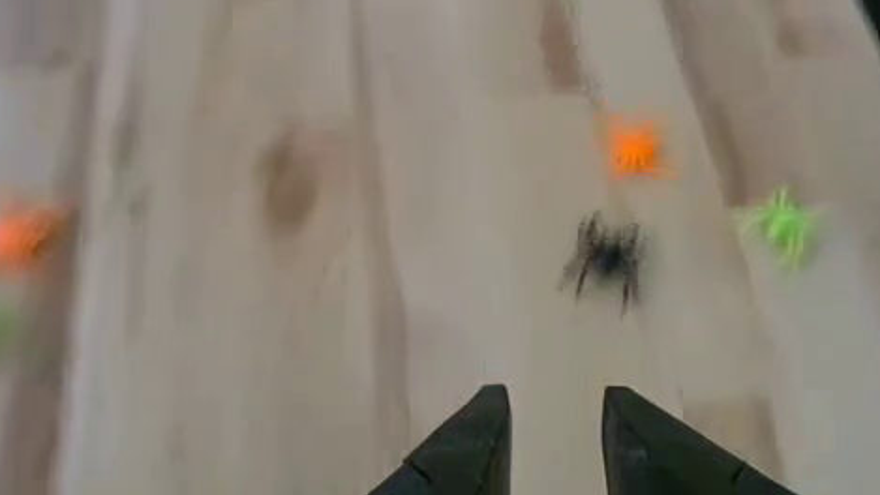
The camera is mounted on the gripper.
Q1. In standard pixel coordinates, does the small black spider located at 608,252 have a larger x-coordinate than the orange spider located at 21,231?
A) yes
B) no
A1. A)

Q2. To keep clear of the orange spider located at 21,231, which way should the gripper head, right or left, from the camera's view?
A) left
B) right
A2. B)

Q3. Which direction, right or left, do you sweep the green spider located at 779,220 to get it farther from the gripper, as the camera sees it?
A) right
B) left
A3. A)

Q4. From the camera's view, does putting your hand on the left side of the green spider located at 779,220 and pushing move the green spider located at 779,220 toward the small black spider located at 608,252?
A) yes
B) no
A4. B)

